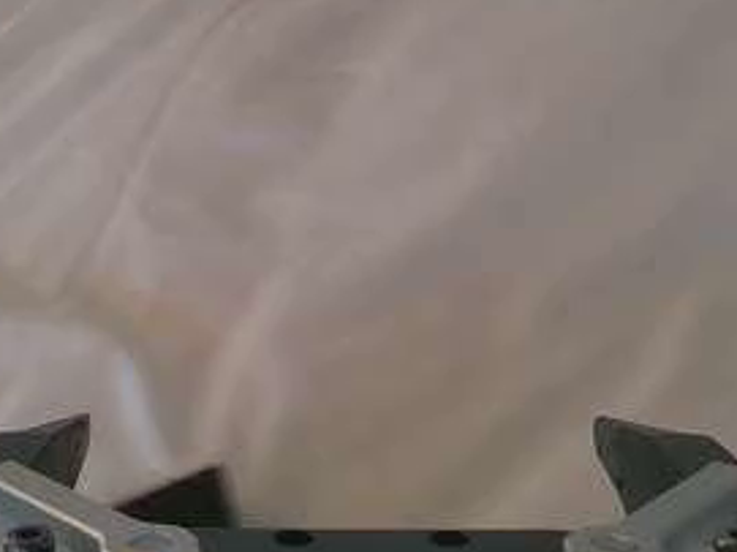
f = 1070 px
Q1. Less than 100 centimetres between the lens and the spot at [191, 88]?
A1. Yep

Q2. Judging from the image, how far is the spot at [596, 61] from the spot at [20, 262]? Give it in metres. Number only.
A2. 0.260

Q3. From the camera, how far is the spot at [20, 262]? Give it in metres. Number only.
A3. 0.449

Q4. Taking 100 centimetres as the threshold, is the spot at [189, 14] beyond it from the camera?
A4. Nope

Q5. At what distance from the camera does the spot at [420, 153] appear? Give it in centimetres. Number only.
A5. 43.9

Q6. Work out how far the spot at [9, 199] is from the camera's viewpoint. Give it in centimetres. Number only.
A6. 49.4

